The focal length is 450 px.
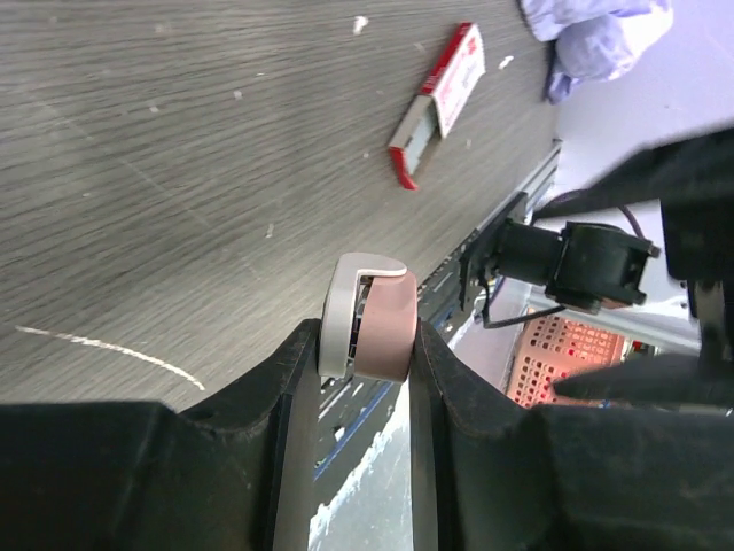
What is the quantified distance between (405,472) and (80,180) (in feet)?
1.422

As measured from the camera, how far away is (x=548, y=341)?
0.870 m

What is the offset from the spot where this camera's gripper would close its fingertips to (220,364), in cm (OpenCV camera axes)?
(-6.1, 2.1, 4.4)

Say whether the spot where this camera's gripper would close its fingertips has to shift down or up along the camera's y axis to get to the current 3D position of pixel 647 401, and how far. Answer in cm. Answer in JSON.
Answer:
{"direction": "down", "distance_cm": 2.3}

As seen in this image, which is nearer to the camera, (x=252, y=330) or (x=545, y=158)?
(x=252, y=330)

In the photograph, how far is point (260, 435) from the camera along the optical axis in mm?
54

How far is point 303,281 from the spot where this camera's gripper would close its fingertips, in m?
0.086

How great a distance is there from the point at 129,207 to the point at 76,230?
1.7cm

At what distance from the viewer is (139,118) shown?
0.133 meters

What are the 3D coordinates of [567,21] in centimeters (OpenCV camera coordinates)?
(18.4, -23.6, 41.0)

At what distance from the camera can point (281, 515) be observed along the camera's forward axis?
7.0 centimetres

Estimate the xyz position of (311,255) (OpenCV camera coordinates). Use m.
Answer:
(-0.028, -0.011, 0.228)

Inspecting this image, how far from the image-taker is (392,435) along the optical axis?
40.5cm

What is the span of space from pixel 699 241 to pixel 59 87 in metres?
0.225

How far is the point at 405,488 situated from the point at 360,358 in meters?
0.416

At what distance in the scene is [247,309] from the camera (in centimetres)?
19.8

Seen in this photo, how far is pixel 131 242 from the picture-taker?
0.468ft

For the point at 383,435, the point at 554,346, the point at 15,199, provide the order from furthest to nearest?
the point at 554,346
the point at 383,435
the point at 15,199

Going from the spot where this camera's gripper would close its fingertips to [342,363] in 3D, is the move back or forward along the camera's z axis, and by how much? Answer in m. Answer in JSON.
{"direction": "back", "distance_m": 0.023}

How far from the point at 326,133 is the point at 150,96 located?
0.294 feet

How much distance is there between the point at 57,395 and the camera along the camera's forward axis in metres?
0.136

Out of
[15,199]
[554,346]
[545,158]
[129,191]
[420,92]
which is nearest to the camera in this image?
[15,199]

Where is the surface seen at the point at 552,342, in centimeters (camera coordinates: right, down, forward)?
(35.8, 12.6, 86.7)

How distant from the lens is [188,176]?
154 mm

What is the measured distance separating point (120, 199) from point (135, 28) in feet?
0.159

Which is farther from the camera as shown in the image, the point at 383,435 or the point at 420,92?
the point at 383,435

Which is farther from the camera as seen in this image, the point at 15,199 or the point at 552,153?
the point at 552,153
